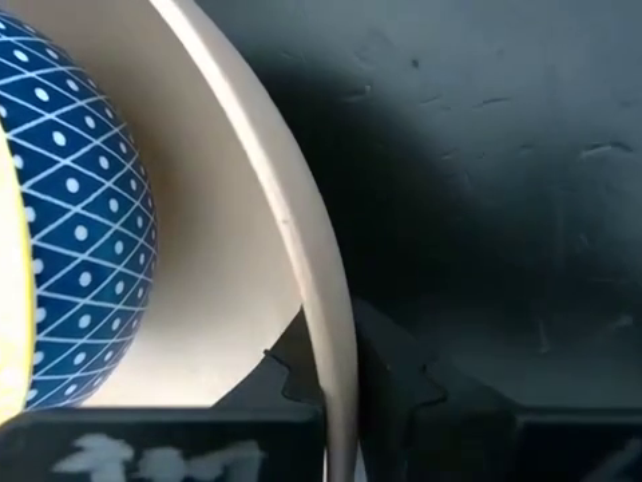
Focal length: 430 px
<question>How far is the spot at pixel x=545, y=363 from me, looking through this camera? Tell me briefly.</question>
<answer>That's 121 millimeters.</answer>
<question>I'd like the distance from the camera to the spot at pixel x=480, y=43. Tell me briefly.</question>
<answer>About 116 millimeters.</answer>
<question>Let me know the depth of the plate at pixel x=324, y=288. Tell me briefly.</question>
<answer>Its depth is about 75 millimeters.</answer>
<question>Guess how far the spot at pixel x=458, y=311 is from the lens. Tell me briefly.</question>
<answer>130 millimeters.</answer>
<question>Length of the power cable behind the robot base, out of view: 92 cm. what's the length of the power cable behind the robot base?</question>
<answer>92 cm</answer>
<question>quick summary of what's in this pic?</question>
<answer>A black gripper is at the rim of a large beige dish with a blue patterned bowl inside it, above a dark, scuffed surface.</answer>
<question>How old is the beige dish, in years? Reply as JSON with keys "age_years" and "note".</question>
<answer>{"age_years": null, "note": "can't tell the age from the photo"}</answer>
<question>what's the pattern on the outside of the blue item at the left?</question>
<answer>It has white crisscrossing lines with white dots between them.</answer>
